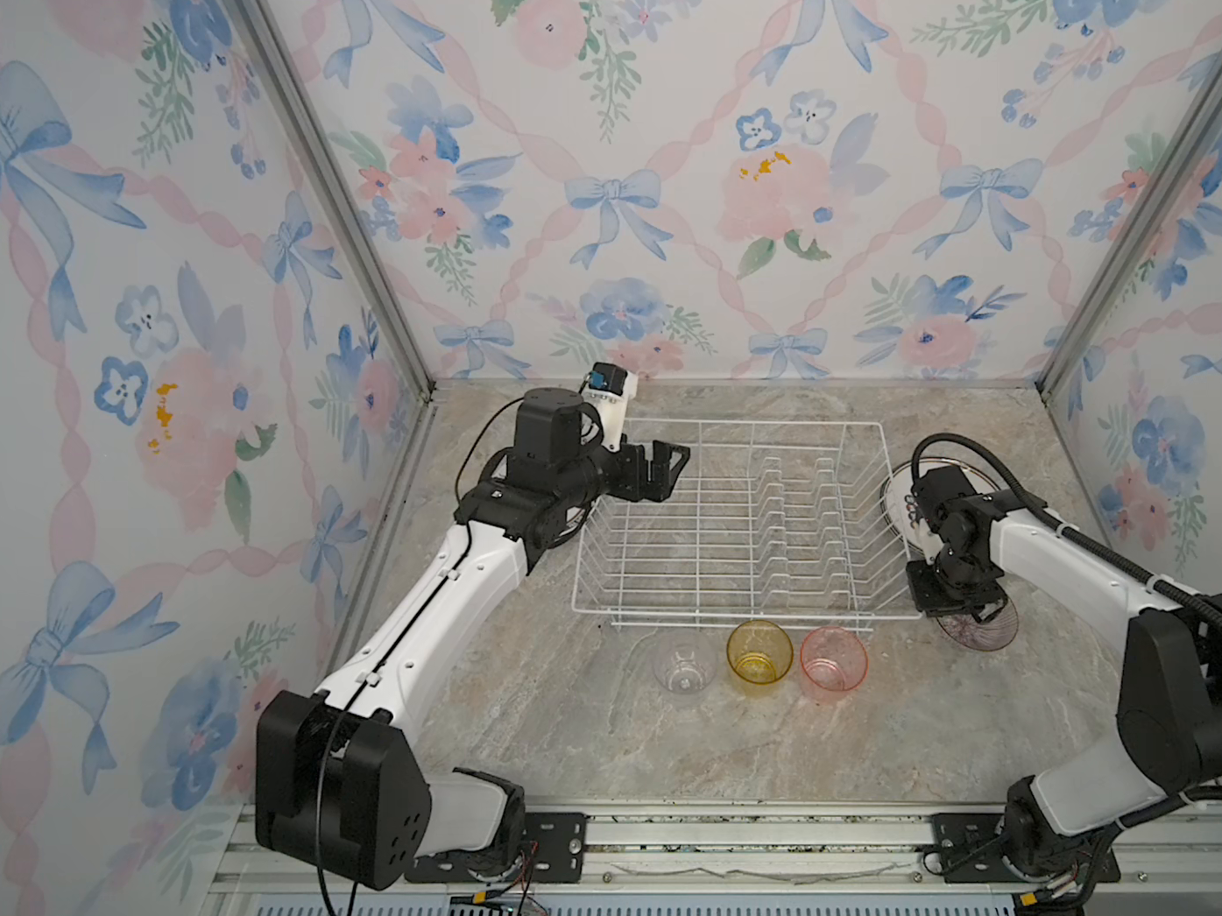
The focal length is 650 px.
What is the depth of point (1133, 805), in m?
0.552
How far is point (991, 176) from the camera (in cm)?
96.0
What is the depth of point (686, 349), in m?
1.210
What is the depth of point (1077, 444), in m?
1.194
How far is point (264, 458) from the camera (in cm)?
80.7
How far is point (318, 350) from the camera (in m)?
0.937
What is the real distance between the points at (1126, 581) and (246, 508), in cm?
91.3
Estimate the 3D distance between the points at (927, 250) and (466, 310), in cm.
78.2
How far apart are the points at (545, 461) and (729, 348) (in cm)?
66.8
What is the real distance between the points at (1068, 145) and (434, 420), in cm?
110.9
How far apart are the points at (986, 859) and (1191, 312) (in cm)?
77.7
